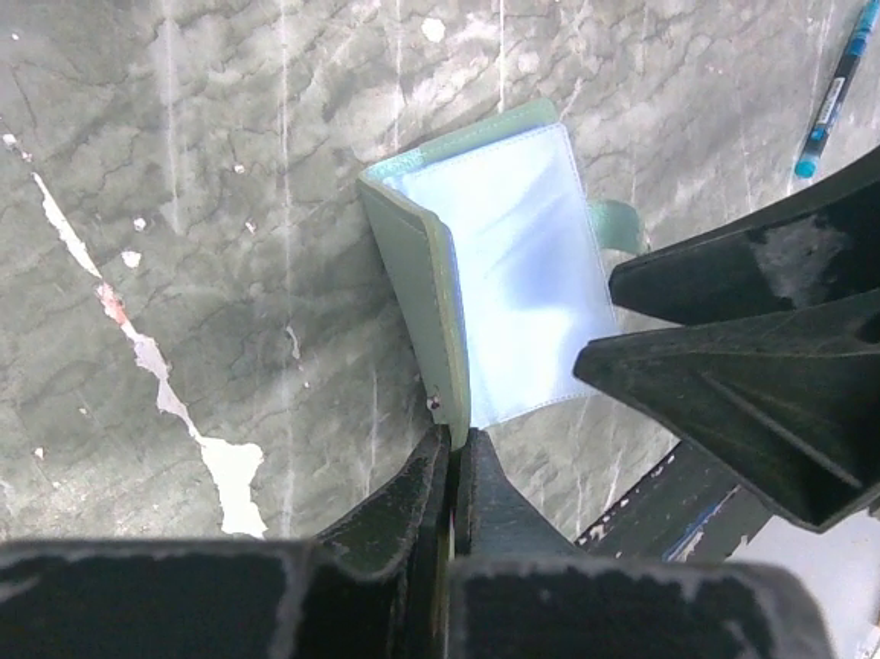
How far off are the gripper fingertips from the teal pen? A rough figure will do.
35 cm
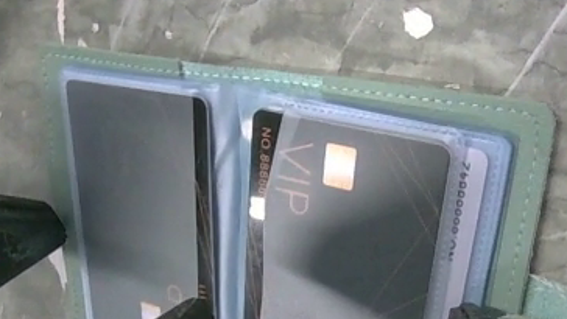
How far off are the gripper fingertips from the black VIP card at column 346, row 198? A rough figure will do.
3 cm
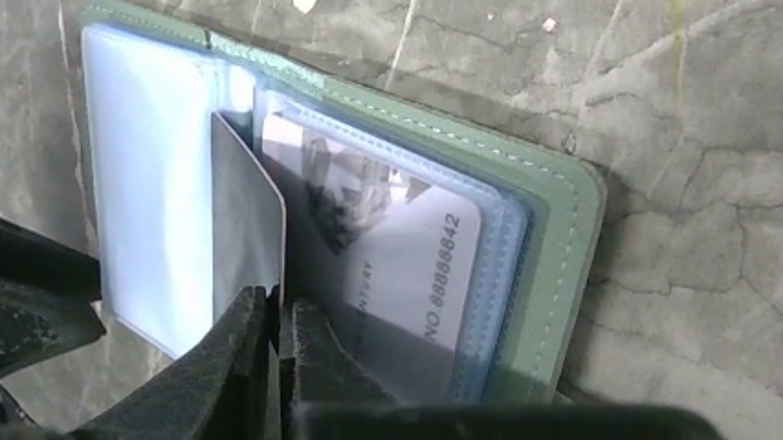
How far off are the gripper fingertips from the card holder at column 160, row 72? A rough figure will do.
7 cm
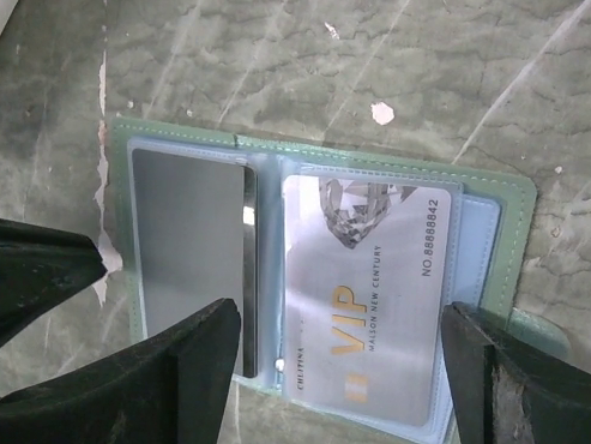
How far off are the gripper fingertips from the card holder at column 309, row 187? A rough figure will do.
4 cm
